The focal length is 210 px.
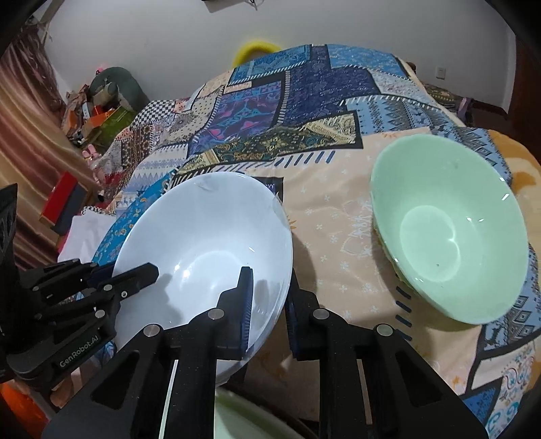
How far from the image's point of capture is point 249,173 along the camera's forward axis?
20.0cm

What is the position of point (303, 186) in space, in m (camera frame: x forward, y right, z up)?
(0.178, 0.034, 0.033)

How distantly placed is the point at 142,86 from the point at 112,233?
1.534 metres

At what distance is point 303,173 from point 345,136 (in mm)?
140

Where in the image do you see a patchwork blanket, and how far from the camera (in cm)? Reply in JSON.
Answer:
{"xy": [304, 111], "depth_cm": 34.6}

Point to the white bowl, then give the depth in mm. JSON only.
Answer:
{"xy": [206, 250], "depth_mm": 166}

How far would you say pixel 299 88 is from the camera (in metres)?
0.392

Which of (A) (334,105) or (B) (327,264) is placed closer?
(B) (327,264)

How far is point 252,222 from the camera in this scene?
145 millimetres

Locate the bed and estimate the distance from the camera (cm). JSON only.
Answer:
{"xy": [338, 209], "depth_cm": 16.0}

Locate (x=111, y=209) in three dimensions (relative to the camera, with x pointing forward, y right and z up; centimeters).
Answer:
(56.5, -51.3, 5.0)

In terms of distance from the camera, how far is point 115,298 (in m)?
0.111

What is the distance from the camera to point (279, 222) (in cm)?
12.0

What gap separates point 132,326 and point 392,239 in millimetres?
207

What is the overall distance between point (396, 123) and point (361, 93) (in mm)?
98

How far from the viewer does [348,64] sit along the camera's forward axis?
0.344 metres

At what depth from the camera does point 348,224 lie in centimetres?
15.2

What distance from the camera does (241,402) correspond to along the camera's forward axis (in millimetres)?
87

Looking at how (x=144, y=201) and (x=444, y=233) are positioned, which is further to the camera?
(x=144, y=201)

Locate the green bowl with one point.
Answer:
[446,230]
